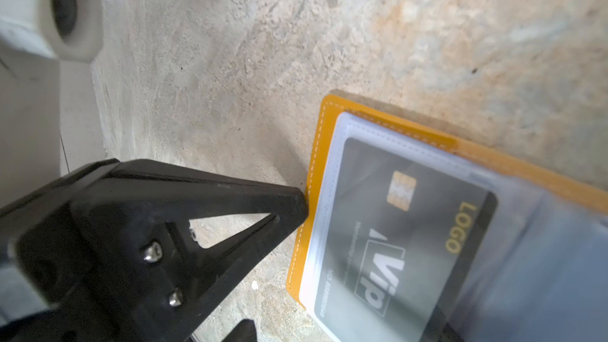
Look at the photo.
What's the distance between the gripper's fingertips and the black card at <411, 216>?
4.8 cm.
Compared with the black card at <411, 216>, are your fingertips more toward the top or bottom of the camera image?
Bottom.
